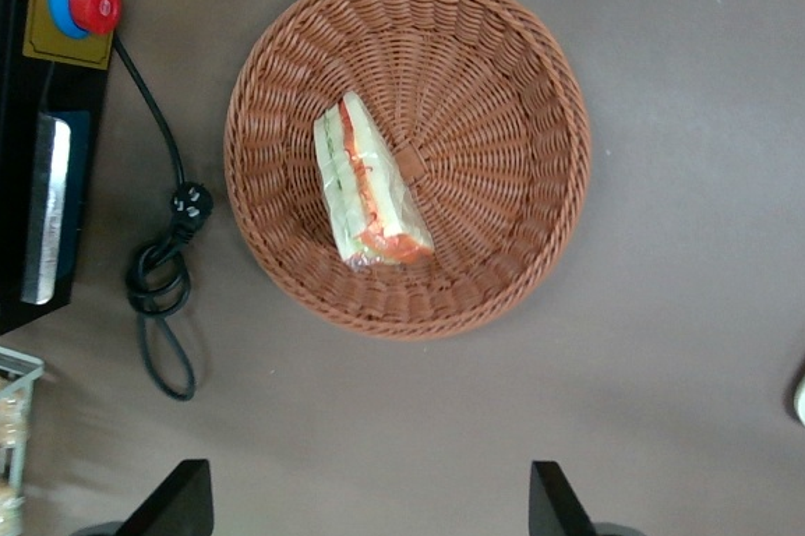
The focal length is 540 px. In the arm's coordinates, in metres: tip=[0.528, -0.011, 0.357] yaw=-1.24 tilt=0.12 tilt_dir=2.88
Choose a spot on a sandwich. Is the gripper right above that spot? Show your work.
Sandwich: at (369, 191)
Spot straight below the gripper: (424, 257)
Offset right in the picture ≈ -0.037 m
Offset up in the picture ≈ 0.061 m
Picture right, in the arm's axes = (cos(yaw), sin(yaw)) = (cos(-1.24), sin(-1.24)) = (0.325, -0.946)
Picture up, in the arm's axes = (-sin(yaw), cos(yaw)) = (0.946, 0.325)
Move = offset right × picture right + offset up × picture up = -0.037 × (0.325, -0.946) + 0.061 × (0.946, 0.325) = (0.046, 0.055) m
Goal = tip + move = (0.528, -0.011) + (0.046, 0.055) = (0.574, 0.044) m
Distance to move = √(0.046² + 0.055²) = 0.072 m
Lined up (within 0.02 m)? 0.072 ≥ 0.02, so no
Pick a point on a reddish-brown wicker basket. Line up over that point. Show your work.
Reddish-brown wicker basket: at (523, 120)
Spot straight below the gripper: (424, 257)
Offset right in the picture ≈ 0.083 m
Offset up in the picture ≈ 0.113 m
Picture right, in the arm's axes = (cos(yaw), sin(yaw)) = (cos(-1.24), sin(-1.24)) = (0.325, -0.946)
Picture up, in the arm's axes = (-sin(yaw), cos(yaw)) = (0.946, 0.325)
Move = offset right × picture right + offset up × picture up = 0.083 × (0.325, -0.946) + 0.113 × (0.946, 0.325) = (0.134, -0.042) m
Goal = tip + move = (0.528, -0.011) + (0.134, -0.042) = (0.662, -0.053) m
Distance to move = √(0.134² + (-0.042)²) = 0.140 m
Lined up before the move (within 0.02 m)? 0.140 ≥ 0.02, so no
